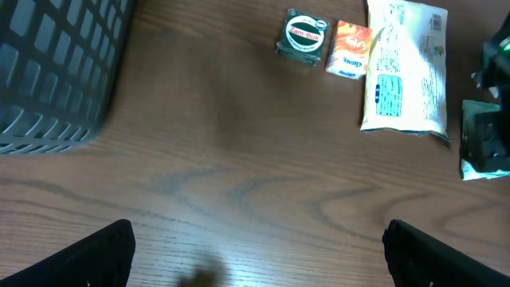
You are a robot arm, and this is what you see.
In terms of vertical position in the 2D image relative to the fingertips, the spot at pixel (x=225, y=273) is further down.
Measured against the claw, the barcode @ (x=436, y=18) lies right.
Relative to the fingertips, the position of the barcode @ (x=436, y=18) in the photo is higher.
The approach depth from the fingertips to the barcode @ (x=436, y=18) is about 351 mm.
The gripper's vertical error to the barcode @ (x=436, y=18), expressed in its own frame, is 72 mm up.
